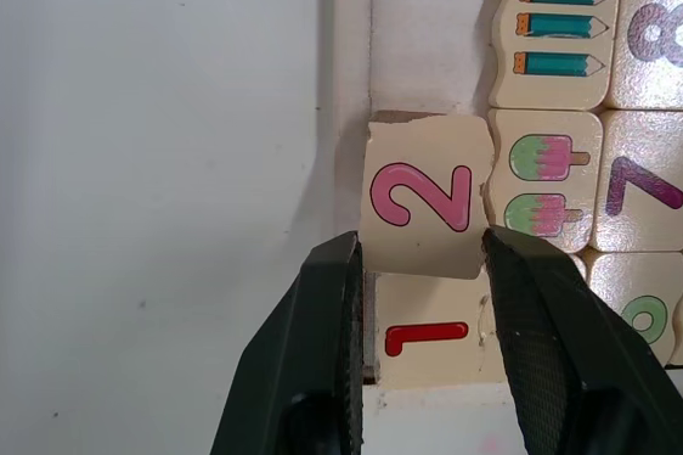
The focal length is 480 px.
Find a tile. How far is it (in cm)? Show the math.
Position in the image: (556, 17)
Endpoints: (493, 23), (611, 31)
Size in pixels = √((611 - 493)² + (31 - 23)²) = 118 px
Actual size ≈ 2.8 cm
Depth = focal length · actual size / size in pixels = 480 · 2.8 / 118 = 11.4 cm
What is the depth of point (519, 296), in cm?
8.0
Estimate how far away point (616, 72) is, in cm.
11.1
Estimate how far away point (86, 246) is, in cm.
11.0
